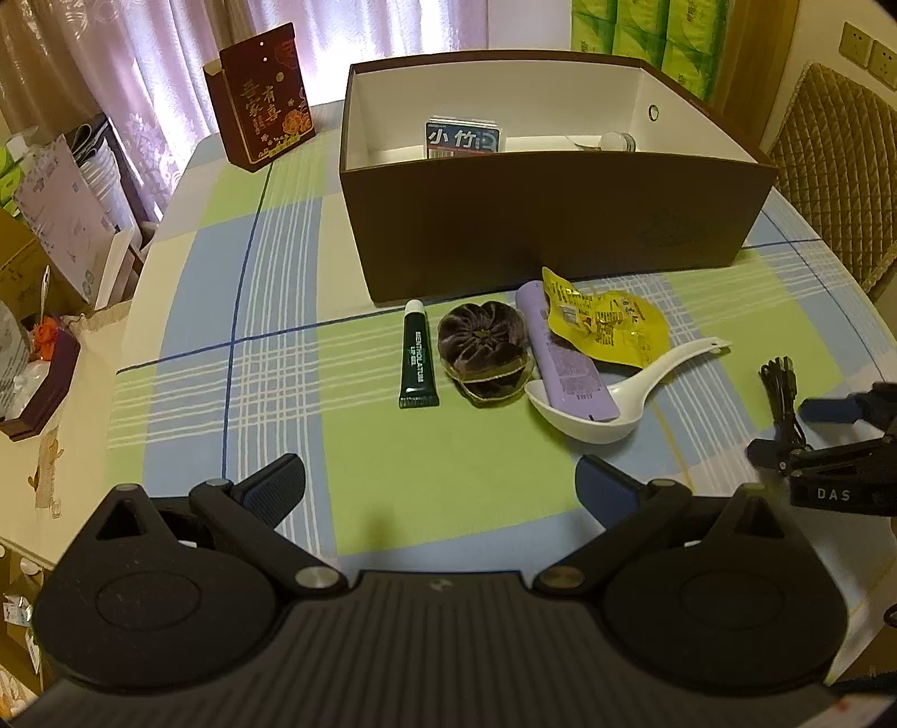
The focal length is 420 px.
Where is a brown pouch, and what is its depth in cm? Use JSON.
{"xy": [484, 350], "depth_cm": 24.6}
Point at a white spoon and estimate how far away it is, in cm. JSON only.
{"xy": [634, 400], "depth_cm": 23.7}
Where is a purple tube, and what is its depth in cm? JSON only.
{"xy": [566, 358], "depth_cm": 25.0}
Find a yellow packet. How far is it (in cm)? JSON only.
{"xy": [605, 325], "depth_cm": 26.8}
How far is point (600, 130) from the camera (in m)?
0.444
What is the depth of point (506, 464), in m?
0.240
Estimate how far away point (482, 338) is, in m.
0.251
